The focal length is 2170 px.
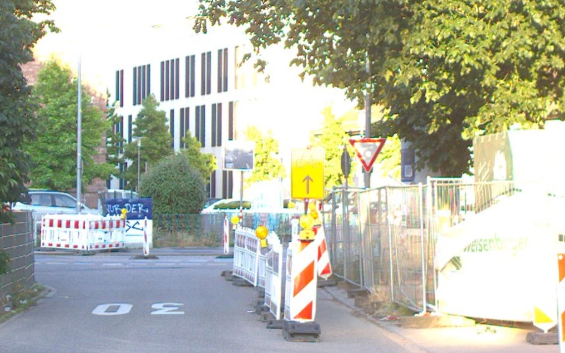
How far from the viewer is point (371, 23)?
118ft

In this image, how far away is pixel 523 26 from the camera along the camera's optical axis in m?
30.9

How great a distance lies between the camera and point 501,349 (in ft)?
84.4

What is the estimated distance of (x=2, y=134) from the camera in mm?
32687

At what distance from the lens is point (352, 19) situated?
30.4 metres

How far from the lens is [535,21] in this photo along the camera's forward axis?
1210 inches

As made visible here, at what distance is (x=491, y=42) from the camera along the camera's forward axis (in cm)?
3155

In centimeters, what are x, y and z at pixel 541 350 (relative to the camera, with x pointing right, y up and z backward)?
(303, -203, -2548)

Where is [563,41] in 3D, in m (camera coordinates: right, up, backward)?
(3.91, 1.87, -30.44)

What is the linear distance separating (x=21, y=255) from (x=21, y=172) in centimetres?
139

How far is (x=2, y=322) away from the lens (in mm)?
30248

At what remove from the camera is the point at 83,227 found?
66733 millimetres

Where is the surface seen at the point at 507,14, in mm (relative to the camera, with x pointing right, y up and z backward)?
(3257, 2336, -31576)
